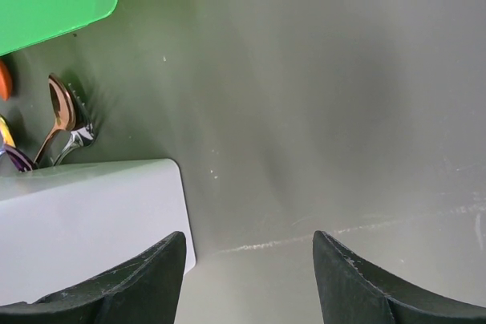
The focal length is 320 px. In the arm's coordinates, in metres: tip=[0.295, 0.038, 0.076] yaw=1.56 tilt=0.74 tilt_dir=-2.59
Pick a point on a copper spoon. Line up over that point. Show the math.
Copper spoon: at (65, 112)
Spot straight below the gripper: (293, 203)
Gap right in the picture ≈ -0.194 m
Gap up in the picture ≈ 0.056 m
Picture right, in the arm's axes = (cos(yaw), sin(yaw)) = (cos(1.56), sin(1.56)) = (0.011, 1.000)
Picture up, in the arm's axes = (-sin(yaw), cos(yaw)) = (-1.000, 0.011)
Move = gap right × picture right + gap up × picture up = -0.194 × (0.011, 1.000) + 0.056 × (-1.000, 0.011) = (-0.058, -0.193) m
Goal = tip + move = (0.295, 0.038) + (-0.058, -0.193) = (0.237, -0.155) m
Distance to move = √((-0.058)² + (-0.193)²) = 0.202 m
Already lined up (within 0.02 m)? 0.202 ≥ 0.02, so no
